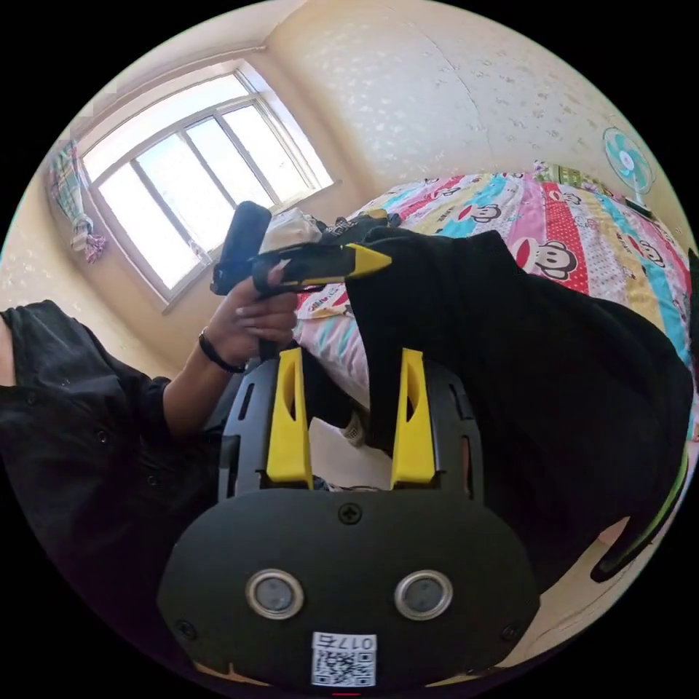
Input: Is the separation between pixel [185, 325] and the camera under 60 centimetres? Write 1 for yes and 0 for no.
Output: 0
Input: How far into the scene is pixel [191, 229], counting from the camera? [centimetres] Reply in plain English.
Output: In this image, the depth of pixel [191, 229] is roughly 115.1 centimetres.
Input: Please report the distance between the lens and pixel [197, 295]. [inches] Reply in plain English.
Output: Seen from the camera, pixel [197, 295] lies at a depth of 48.9 inches.
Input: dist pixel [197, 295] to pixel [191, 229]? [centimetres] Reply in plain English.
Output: Straight-line distance, pixel [197, 295] to pixel [191, 229]: 57.4 centimetres.
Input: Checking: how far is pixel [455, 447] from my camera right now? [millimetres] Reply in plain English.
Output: Relative to the camera, pixel [455, 447] sits at a depth of 65 millimetres.
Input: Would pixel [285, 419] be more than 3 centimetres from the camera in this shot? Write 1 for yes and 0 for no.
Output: 1
